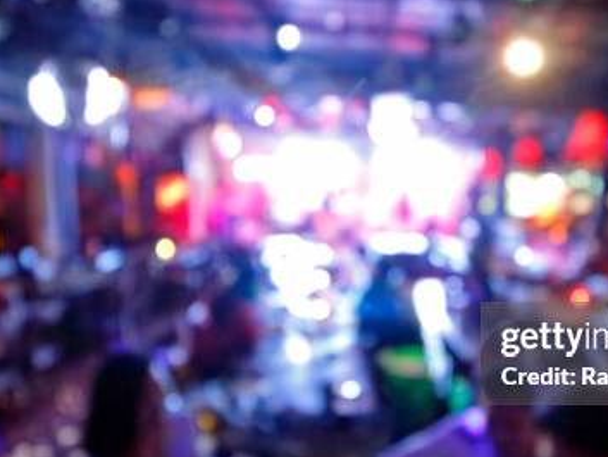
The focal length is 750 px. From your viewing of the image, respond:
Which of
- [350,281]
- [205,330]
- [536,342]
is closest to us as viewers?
[536,342]

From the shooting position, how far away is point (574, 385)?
2.00m

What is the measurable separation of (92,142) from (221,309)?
5.58 meters

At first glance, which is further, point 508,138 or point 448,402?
point 508,138

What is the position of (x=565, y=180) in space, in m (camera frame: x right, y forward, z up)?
(5.93, 16.56, 1.10)

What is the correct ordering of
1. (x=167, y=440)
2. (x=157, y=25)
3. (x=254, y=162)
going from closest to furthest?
1. (x=167, y=440)
2. (x=157, y=25)
3. (x=254, y=162)

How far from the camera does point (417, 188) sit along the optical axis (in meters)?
12.2

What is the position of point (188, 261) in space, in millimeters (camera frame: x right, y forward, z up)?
(-1501, 10119, -433)

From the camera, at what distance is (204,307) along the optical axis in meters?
6.81

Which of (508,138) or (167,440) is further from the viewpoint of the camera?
(508,138)

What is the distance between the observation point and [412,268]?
23.2ft

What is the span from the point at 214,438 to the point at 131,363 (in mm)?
1401

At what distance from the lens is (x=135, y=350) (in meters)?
3.49

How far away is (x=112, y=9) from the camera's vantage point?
7257mm

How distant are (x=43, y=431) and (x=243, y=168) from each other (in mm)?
6717

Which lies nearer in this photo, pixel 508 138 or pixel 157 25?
pixel 157 25

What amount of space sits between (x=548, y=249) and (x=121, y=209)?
26.6ft

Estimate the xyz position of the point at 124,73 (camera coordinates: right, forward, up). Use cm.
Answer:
(-206, 902, 180)

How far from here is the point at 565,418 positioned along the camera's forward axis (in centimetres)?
282

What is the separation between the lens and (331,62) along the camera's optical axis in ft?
32.0

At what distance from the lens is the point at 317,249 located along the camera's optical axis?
9.80 metres

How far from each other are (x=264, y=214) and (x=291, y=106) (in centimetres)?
172

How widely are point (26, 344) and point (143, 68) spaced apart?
4.32 meters
